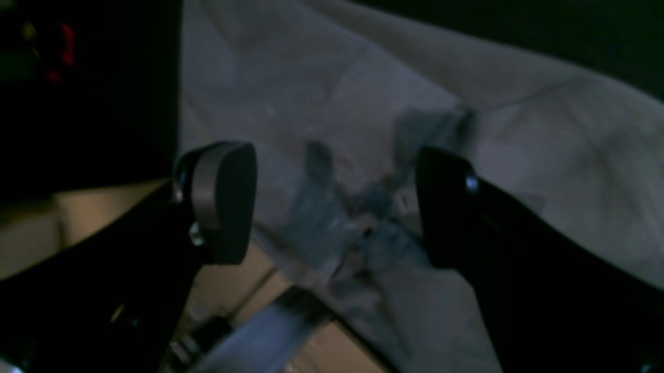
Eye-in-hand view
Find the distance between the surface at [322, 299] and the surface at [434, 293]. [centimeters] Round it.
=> roughly 10 centimeters
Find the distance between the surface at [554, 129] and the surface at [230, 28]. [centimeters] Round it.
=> roughly 23 centimeters
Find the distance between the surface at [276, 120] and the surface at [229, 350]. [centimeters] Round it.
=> roughly 23 centimeters
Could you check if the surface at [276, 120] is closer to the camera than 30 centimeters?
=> yep
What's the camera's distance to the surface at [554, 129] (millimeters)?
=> roughly 136 millimeters
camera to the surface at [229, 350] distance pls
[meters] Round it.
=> roughly 0.28 meters
